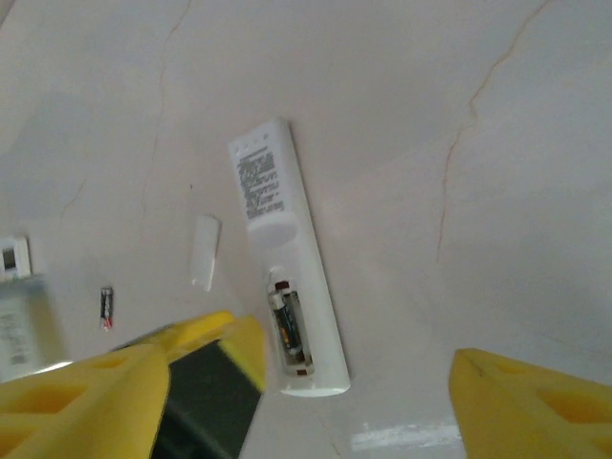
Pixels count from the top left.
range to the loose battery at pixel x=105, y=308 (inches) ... 15.3
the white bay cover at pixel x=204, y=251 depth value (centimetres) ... 30.8
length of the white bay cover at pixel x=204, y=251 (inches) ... 2.4
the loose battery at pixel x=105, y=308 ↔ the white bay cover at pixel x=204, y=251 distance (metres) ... 0.162
